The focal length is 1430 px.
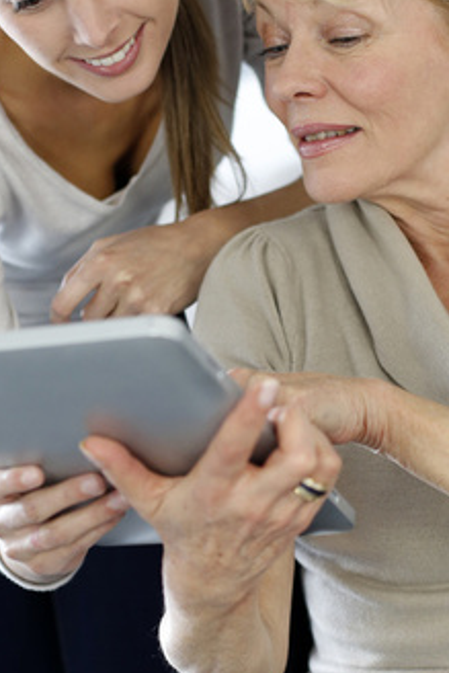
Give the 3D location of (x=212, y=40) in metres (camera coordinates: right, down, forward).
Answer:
(-0.01, -0.31, 1.49)

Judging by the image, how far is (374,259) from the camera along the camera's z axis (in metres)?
1.36

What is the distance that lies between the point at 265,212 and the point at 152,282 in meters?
0.20

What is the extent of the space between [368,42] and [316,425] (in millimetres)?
414

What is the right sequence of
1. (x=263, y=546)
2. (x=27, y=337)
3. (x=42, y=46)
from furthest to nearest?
(x=42, y=46) > (x=263, y=546) > (x=27, y=337)

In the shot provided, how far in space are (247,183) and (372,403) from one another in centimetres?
58

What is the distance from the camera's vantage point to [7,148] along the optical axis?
1440 millimetres

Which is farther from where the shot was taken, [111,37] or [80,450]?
[111,37]

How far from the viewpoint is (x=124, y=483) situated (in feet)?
3.23

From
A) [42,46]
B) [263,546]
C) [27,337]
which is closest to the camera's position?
[27,337]

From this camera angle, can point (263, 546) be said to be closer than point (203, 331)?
Yes

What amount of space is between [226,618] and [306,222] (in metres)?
0.45

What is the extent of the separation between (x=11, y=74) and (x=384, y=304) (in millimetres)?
451

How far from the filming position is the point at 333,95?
133 cm

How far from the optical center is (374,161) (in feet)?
4.42

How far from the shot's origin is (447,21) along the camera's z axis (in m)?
1.34

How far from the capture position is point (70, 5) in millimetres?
1246

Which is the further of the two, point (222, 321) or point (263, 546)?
point (222, 321)

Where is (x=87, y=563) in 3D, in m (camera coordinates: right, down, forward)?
(-0.16, 0.26, 1.65)

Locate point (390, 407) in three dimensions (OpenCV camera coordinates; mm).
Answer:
(130, 55, 1121)

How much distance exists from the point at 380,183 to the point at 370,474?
10.9 inches

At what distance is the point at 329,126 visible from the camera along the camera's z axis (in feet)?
4.38

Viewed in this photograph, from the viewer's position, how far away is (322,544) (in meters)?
1.31
